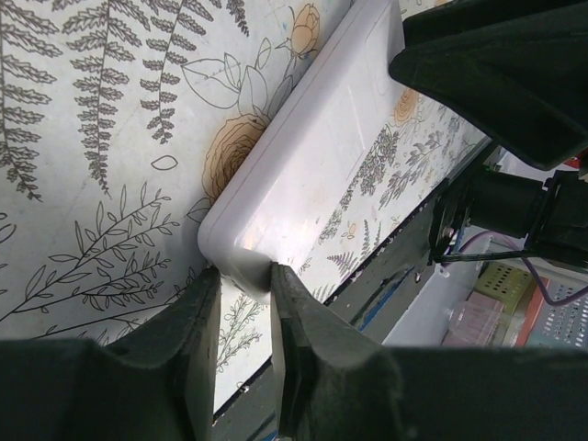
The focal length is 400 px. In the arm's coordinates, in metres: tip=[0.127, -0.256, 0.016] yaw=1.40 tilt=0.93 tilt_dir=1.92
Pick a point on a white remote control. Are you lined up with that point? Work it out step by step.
White remote control: pixel (273, 209)
Where the gripper would land if lowered vertically: (248, 274)
Gap right in the image: about 0.005 m
Gap up in the image: about 0.027 m
Image right, in the arm's axes = (cos(yaw), sin(yaw)) = (cos(1.40), sin(1.40)) = (0.170, 0.985)
Image up, in the arm's axes = (-sin(yaw), cos(yaw)) = (-0.985, 0.170)
Move = gap right * image right + gap up * image up = 0.005 * (0.170, 0.985) + 0.027 * (-0.985, 0.170) = (-0.026, 0.010) m
Goal = tip + move = (0.127, -0.256) + (-0.026, 0.010) = (0.101, -0.246) m
Length of the move = sqrt((-0.026)^2 + 0.010^2) = 0.028 m
Lined up (within 0.02 m)? 0.028 >= 0.02, so no
